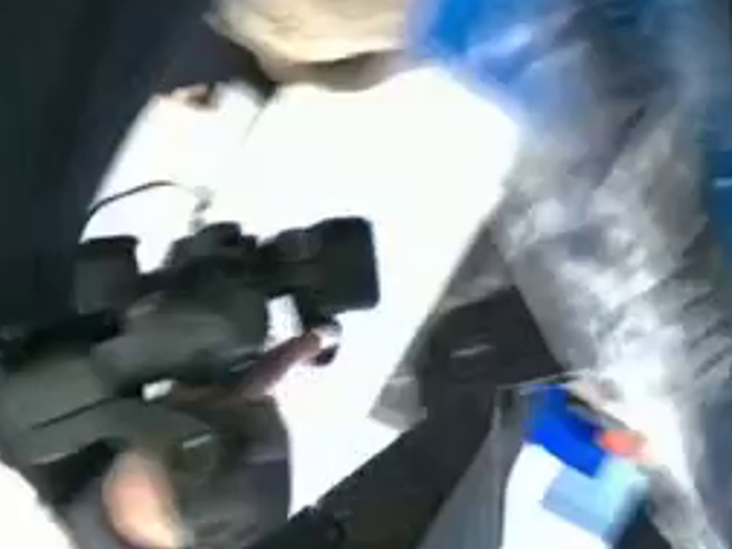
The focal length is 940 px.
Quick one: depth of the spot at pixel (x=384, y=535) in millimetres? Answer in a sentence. It's roughly 71 millimetres from the lens.
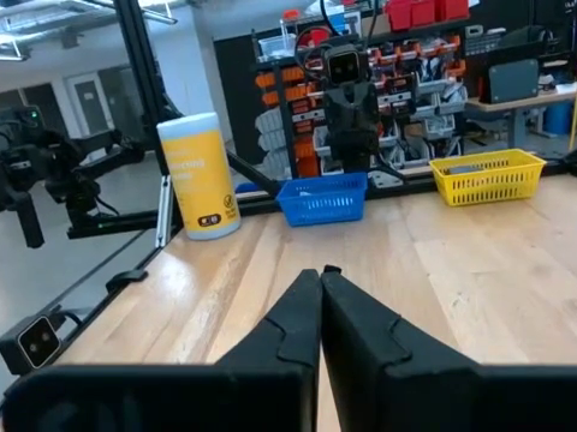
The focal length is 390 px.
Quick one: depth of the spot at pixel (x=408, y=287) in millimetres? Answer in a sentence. It's roughly 446 millimetres from the lens.
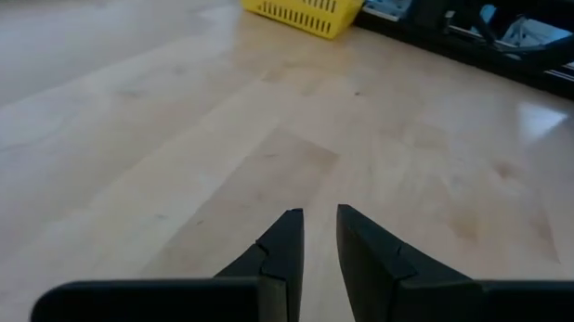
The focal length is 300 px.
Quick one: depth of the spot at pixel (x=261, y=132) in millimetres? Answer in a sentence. It's roughly 206 millimetres from the lens.
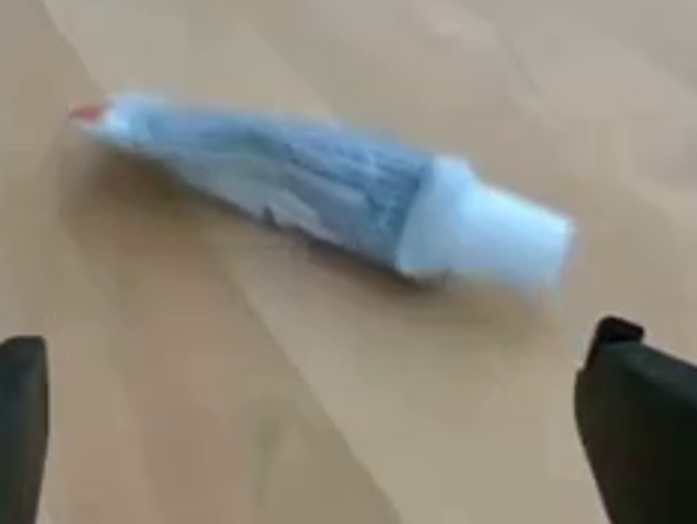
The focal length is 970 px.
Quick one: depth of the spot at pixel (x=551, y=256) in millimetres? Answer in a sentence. It's roughly 168 millimetres from the lens.
